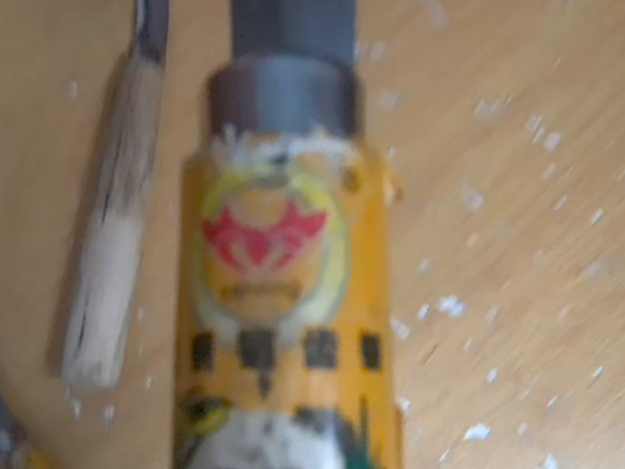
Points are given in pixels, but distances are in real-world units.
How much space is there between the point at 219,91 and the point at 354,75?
0.53 inches

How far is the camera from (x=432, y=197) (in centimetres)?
27.4

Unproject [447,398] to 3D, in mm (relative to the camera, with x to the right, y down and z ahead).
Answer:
(55, 64, 251)

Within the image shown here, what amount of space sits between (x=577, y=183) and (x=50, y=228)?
22.7 cm

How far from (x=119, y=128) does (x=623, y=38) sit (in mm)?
223

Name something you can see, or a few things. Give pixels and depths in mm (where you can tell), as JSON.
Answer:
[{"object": "small sickle", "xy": [284, 442]}, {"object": "plain-handled sickle", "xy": [110, 233], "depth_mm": 239}]

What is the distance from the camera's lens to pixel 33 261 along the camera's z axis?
0.256 metres

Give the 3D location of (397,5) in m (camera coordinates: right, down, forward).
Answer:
(0.037, -0.093, 0.296)

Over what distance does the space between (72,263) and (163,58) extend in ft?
0.305

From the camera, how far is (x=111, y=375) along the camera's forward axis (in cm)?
22.7

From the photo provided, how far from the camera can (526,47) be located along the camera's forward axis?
0.295 metres

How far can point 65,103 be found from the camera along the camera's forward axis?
0.275 meters

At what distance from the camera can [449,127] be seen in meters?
0.283

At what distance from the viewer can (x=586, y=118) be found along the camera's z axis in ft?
0.942

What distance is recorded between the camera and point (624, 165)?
0.282 metres
